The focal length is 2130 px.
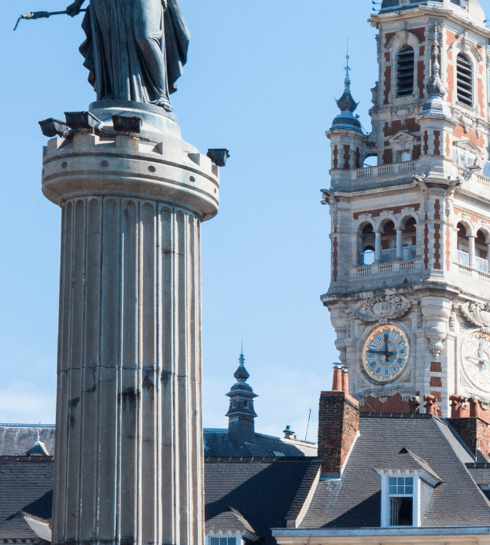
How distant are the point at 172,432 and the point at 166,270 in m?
1.51

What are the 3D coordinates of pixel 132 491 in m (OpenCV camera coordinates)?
(-1.01, 1.97, 19.19)

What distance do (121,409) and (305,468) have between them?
3300 centimetres

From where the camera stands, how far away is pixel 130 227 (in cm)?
1975

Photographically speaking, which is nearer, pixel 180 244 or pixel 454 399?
pixel 180 244

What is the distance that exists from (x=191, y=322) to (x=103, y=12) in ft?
10.3

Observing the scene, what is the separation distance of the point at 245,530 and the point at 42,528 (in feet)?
15.6

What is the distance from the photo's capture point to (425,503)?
49.8m

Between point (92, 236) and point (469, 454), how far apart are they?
37129 millimetres

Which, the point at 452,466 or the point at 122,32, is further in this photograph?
the point at 452,466

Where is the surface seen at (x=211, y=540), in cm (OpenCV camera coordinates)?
(-79, 630, 5000)

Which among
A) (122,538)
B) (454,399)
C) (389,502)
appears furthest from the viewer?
(454,399)

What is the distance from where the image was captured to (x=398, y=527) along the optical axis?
160 ft

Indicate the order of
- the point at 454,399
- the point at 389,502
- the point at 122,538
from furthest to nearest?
the point at 454,399 > the point at 389,502 > the point at 122,538

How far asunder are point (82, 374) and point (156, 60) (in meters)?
3.25

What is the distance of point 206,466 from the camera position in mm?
52525

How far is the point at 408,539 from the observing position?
1918 inches

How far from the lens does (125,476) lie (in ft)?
63.0

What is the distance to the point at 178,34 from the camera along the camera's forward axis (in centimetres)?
2094

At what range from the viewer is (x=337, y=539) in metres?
48.9

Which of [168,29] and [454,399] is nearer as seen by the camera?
[168,29]

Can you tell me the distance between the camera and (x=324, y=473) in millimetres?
51369

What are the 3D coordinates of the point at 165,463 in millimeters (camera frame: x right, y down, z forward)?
(-724, 1743, 19419)
